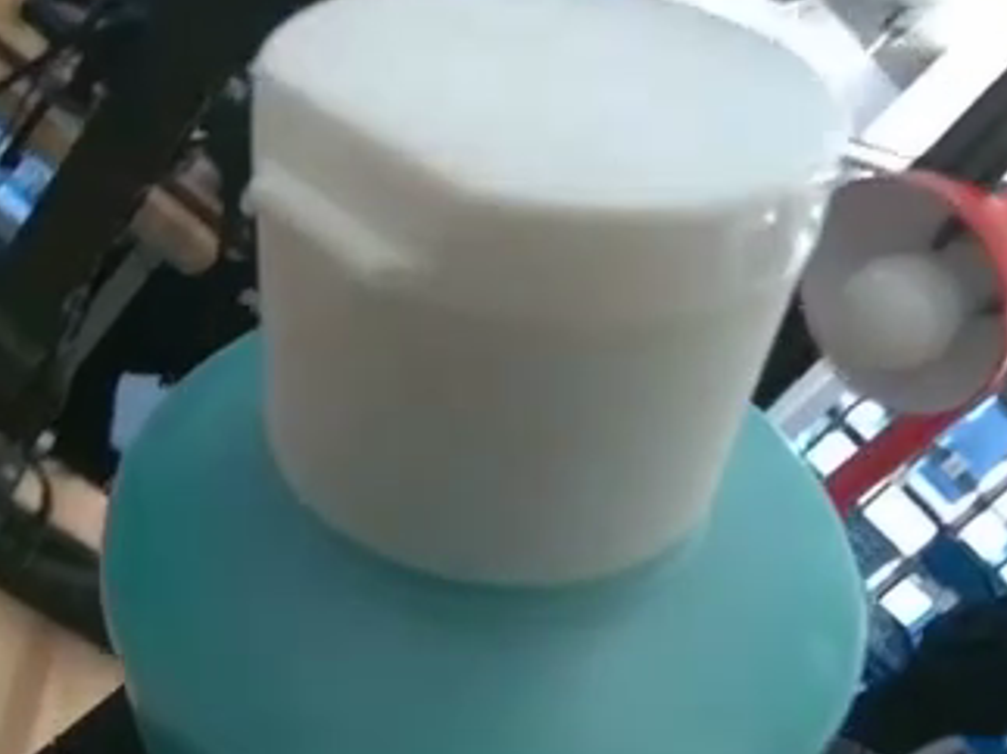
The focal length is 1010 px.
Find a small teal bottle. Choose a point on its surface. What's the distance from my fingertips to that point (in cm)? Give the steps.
Where the fingertips would meet: pixel (449, 654), depth ≈ 11.0 cm
Small teal bottle: pixel (484, 590), depth ≈ 5.5 cm
Ahead = object depth − fingertip depth = 5.5 − 11.0 = -5.5 cm
Right of the fingertips ≈ -0.3 cm
Down from the fingertips ≈ -1.3 cm
Straight-line distance = √(ahead² + right² + down²) = √((-5.5)² + (-0.3)² + (-1.3)²) = 5.7 cm
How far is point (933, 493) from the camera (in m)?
4.527
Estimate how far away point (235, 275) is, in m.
1.935
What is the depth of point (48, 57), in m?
1.724
